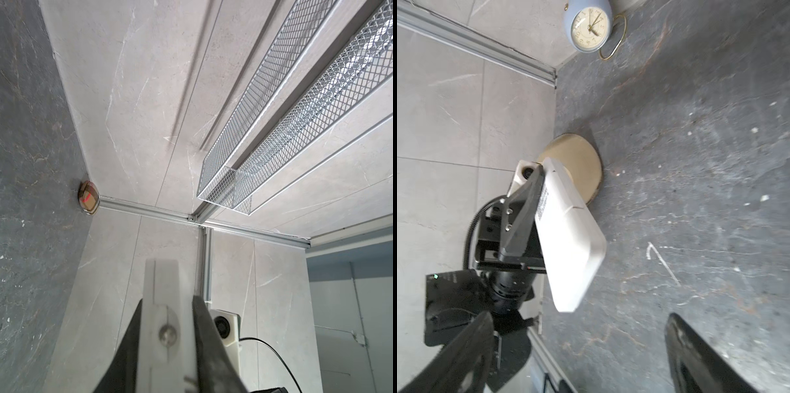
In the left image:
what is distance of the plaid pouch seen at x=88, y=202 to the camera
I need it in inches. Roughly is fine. 23 inches
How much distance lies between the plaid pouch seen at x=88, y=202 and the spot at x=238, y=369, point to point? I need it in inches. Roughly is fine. 19 inches
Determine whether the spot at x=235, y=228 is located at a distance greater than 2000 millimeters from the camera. no
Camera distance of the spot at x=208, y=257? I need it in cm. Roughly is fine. 91 centimeters
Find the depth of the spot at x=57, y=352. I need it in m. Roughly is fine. 0.66 meters
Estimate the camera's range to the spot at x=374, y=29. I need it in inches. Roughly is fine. 11 inches
